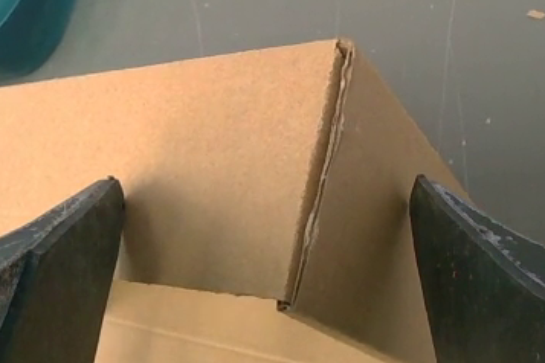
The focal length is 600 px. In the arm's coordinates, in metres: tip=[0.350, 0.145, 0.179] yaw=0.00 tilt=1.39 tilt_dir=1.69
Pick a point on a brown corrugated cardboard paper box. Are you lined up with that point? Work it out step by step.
Brown corrugated cardboard paper box: at (264, 167)
Going straight down, the gripper lands at: (268, 193)
Offset right in the picture ≈ 0.010 m
Offset up in the picture ≈ -0.001 m
Picture right, in the arm's axes = (cos(yaw), sin(yaw)) = (cos(0.00), sin(0.00)) = (1.000, 0.000)
Picture up, in the arm's axes = (-sin(yaw), cos(yaw)) = (0.000, 1.000)
Move = offset right × picture right + offset up × picture up = 0.010 × (1.000, 0.000) + (-0.001) × (0.000, 1.000) = (0.010, -0.001) m
Goal = tip + move = (0.350, 0.145) + (0.010, -0.001) = (0.360, 0.144) m
Distance to move = √(0.010² + (-0.001)²) = 0.010 m
Lined up (within 0.02 m)? 0.010 < 0.02, so yes
